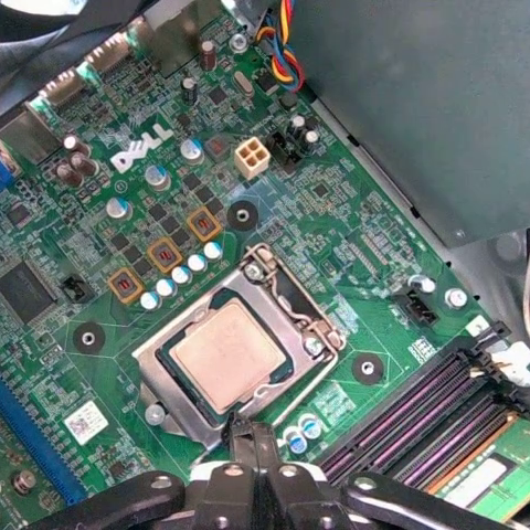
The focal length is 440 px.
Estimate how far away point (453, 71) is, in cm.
11.7
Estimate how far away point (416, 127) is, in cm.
14.6
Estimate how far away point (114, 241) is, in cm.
17.0
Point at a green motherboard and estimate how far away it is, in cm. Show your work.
Position in the image: (353, 251)
Opposite edges: (24, 407), (342, 140)
Span in the image = √((342 - 24)² + (407 - 140)²) = 415 px
Physical span ≈ 16.3 cm
Depth = focal length · physical span / span in the image = 440 · 16.3 / 415 = 17.3 cm
